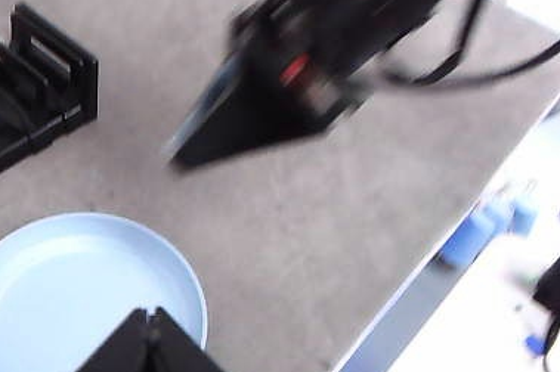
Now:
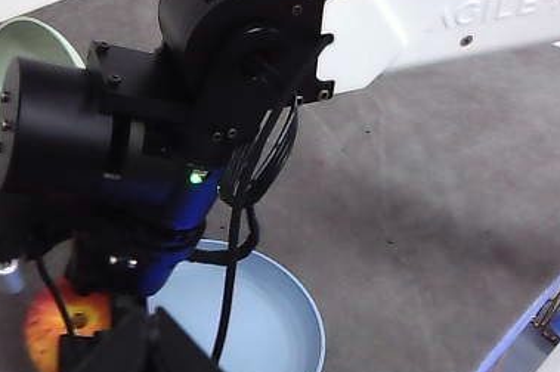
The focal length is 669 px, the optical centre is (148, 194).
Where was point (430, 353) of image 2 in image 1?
[310, 329]
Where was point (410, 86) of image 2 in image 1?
hidden
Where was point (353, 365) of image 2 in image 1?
[235, 345]
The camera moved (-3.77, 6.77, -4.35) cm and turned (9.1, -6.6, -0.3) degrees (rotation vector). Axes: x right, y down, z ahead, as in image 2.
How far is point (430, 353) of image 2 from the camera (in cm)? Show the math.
In image 1: (310, 329)
Lens distortion: small
With the camera's turn undone = (310, 329) rotated by (-9.1, 6.6, 0.3) degrees = (403, 453)
Shift in y = 453 - 353 = 100 px
Pixels from centre = 453 - 194 = 259 px
Depth = (focal length * move down - pixels from centre * move ahead) / shift = (669 * 6.77 - 259 * (-4.35)) / 100 = (4529.13 - (-1126.65)) / 100 = 5655.78 / 100 = 56.6 cm
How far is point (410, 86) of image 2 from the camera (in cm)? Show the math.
In image 1: hidden, so can't triangulate
Depth ~ 84.8 cm
